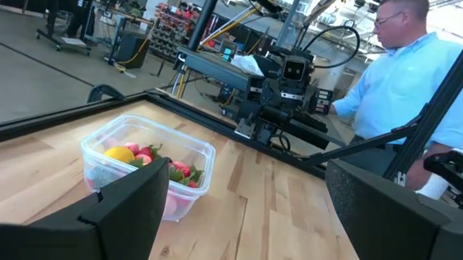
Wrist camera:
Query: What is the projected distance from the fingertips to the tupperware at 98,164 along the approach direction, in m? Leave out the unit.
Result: 0.19
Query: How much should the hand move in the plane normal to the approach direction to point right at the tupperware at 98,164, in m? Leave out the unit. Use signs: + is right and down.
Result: -0.16, 0.10
